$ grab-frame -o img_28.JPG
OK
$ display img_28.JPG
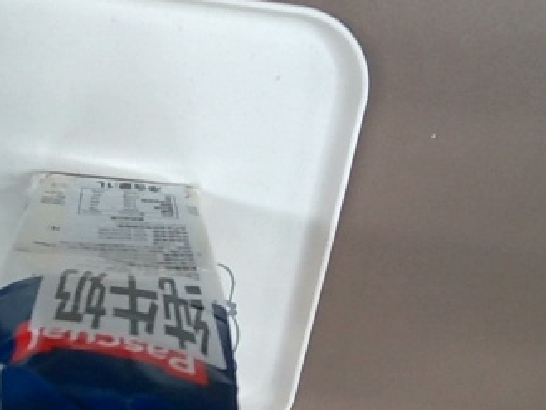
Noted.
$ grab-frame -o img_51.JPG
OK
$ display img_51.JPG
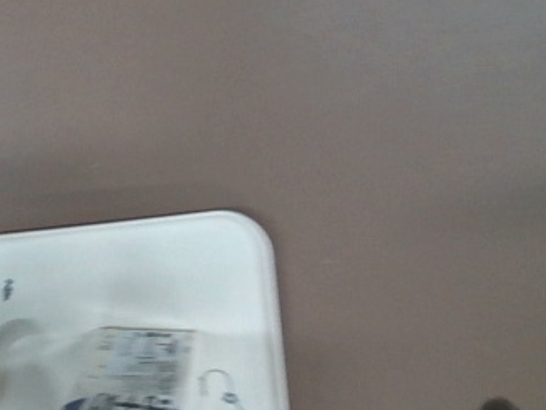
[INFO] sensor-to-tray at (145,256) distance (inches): 18
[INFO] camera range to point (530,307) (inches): 19
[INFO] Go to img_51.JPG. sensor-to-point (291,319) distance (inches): 18
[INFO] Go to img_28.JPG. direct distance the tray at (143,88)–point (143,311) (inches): 5
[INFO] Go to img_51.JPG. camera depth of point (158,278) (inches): 18
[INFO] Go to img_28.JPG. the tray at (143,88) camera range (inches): 11
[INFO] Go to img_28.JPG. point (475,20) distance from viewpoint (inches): 11
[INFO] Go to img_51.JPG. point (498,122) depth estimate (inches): 18
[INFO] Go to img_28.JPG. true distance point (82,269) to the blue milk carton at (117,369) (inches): 2
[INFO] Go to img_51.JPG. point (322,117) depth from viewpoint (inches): 17
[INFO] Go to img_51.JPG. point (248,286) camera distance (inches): 18
